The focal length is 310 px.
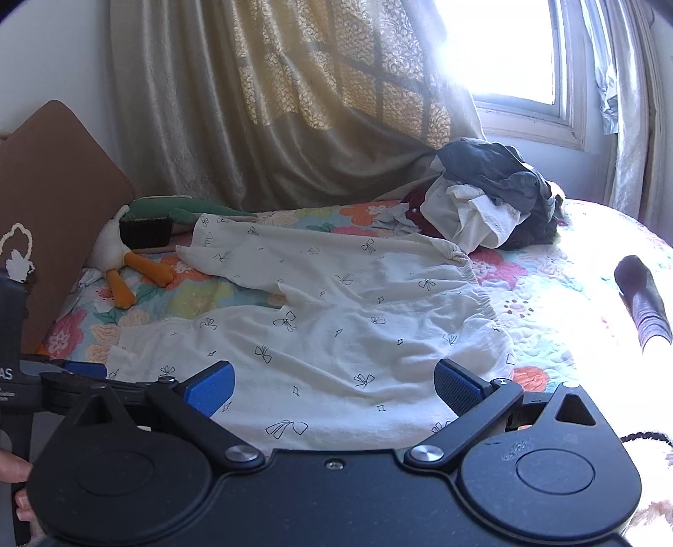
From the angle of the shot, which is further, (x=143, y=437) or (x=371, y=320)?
(x=371, y=320)

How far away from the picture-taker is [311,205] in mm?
1041

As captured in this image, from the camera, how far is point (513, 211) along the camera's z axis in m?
0.591

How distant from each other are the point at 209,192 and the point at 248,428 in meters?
0.970

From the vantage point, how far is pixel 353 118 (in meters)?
0.892

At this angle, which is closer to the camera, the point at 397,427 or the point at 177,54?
the point at 397,427

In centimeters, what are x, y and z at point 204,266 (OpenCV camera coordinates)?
(-25.8, -5.1, 59.2)

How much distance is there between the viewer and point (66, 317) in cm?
45.7

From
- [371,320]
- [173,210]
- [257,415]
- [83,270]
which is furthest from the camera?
[173,210]

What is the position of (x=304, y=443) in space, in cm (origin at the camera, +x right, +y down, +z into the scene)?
(-2.9, 14.9, 28.3)

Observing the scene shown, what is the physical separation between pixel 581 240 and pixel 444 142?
455 mm

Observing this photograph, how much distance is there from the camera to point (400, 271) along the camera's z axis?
546 mm

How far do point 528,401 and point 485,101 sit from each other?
55.55 inches

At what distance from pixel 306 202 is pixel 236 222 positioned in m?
0.382

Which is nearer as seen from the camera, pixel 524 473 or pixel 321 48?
pixel 524 473

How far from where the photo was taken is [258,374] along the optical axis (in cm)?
37.8

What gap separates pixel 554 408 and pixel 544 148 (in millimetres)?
1515

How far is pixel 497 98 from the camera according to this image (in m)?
1.033

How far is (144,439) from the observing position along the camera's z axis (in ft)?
0.180

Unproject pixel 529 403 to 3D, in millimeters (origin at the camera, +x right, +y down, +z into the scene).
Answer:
(61, 35, 79)

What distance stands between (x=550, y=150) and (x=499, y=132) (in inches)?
12.09

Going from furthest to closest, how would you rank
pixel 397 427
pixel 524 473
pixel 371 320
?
pixel 371 320 → pixel 397 427 → pixel 524 473

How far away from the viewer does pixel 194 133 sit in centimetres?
91.5
